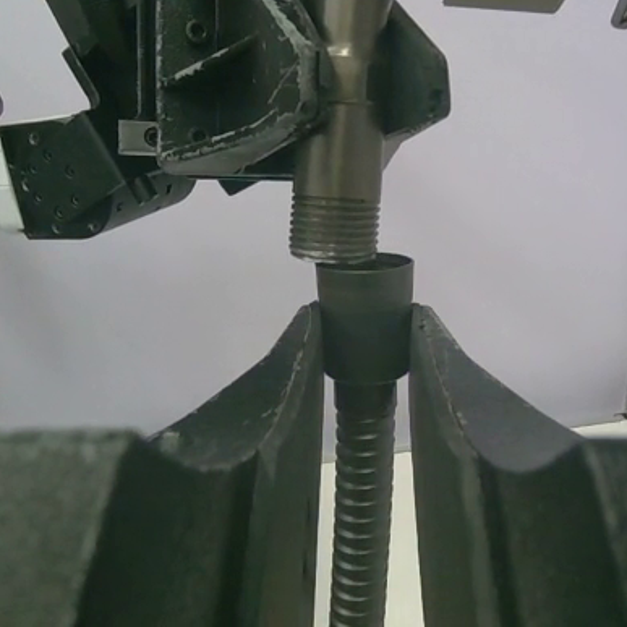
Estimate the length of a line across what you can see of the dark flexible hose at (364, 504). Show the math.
Physical size ≈ 1.3 cm
Opposite edges: (336, 504), (391, 505)
Size in pixels = √((391 − 336)² + (505 − 504)²) = 55 px
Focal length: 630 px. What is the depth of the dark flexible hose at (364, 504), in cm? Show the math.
Distance from the camera = focal length × physical size ÷ size in pixels = 630 × 1.3 ÷ 55 = 14.9 cm
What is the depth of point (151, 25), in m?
0.193
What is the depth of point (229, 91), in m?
0.166
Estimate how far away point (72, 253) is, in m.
0.733
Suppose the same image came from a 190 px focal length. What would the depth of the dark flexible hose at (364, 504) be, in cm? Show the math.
Distance from the camera = focal length × physical size ÷ size in pixels = 190 × 1.3 ÷ 55 = 4.5 cm
